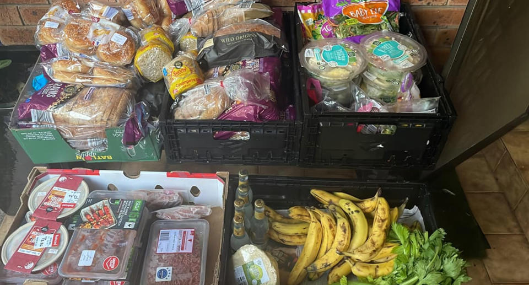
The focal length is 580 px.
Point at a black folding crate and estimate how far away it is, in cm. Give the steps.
Position in the image: (377, 148)
Edges: (301, 143), (452, 107)
Span in the image = sqrt((452 - 301)^2 + (143 - 107)^2) = 155 px
Real span: about 37.5 cm
Distance from the camera = focal length * real span / span in the image = 580 * 37.5 / 155 = 140.3 cm
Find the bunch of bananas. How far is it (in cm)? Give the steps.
Position in the image: (338, 236)
Edges: (269, 236), (396, 244)
Span in the image = sqrt((396 - 269)^2 + (244 - 236)^2) = 127 px
Real span: about 29.6 cm
Distance from the camera = focal length * real span / span in the image = 580 * 29.6 / 127 = 135.2 cm
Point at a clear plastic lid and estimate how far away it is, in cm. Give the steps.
Position in the image: (97, 253)
Edges: (59, 266), (133, 243)
Span in the image = sqrt((133 - 59)^2 + (266 - 243)^2) = 77 px
Real span: about 16.9 cm
Distance from the camera = focal length * real span / span in the image = 580 * 16.9 / 77 = 127.3 cm
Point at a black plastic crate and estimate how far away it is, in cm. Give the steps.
Position in the image: (301, 196)
Edges: (225, 213), (425, 186)
Span in the image = sqrt((425 - 225)^2 + (213 - 186)^2) = 202 px
Real span: about 50.7 cm
Distance from the camera = focal length * real span / span in the image = 580 * 50.7 / 202 = 145.6 cm
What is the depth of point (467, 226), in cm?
162.5
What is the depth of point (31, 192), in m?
1.384
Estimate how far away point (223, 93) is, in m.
1.386
